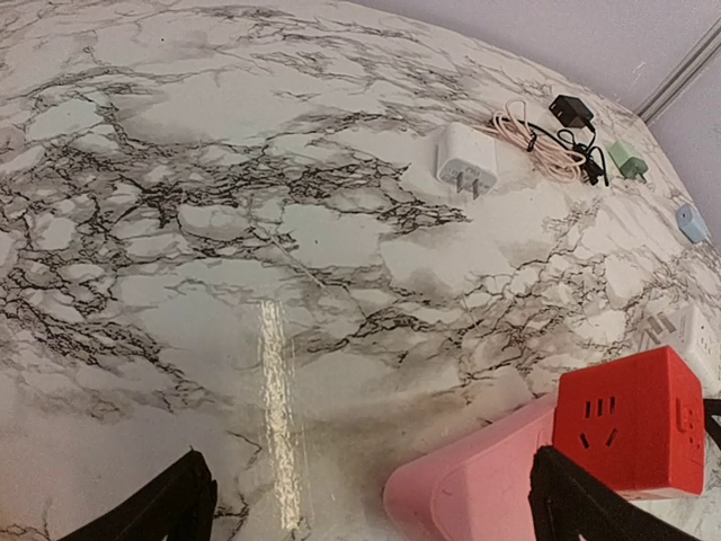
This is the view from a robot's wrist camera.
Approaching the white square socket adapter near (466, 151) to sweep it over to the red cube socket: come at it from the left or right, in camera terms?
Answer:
Left.
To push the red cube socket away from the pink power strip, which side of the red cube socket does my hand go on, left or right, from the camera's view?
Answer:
Left.
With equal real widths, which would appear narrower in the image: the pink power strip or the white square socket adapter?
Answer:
The white square socket adapter.
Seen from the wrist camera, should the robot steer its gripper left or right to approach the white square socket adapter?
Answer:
Right.
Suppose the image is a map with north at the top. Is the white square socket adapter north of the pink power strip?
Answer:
Yes.
